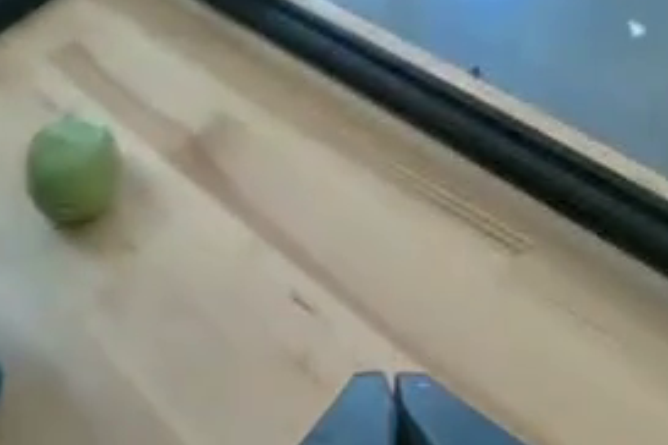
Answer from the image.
Query: what is distance of the green fruit @ <72, 160> to the camera
Roughly is fine.
Result: about 15 inches
Query: is the green fruit @ <72, 160> thinner than 0.85 inches across
Answer yes or no.
Result: no
